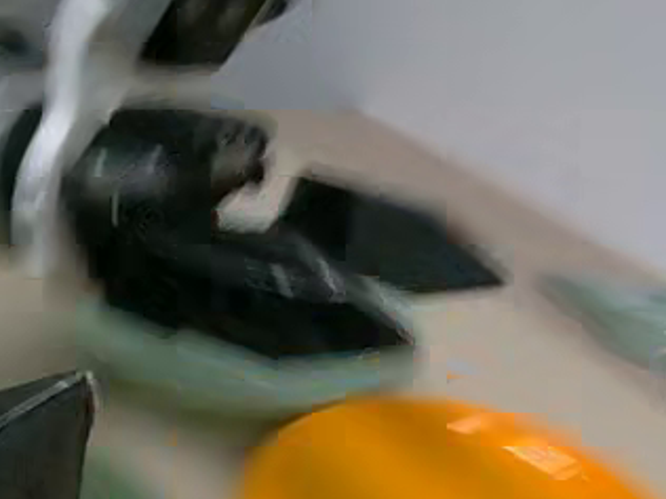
Checking: how far is the surface at (11, 123) from my camera right now?
[A] 41.2 cm
[B] 23.6 cm
[C] 71.7 cm
-> B
the surface at (129, 9) vs the surface at (53, 460), which is further away
[A] the surface at (129, 9)
[B] the surface at (53, 460)
-> A
So how far away from us is the surface at (310, 201) in this picture?
[A] 25.9 cm
[B] 54.8 cm
-> A
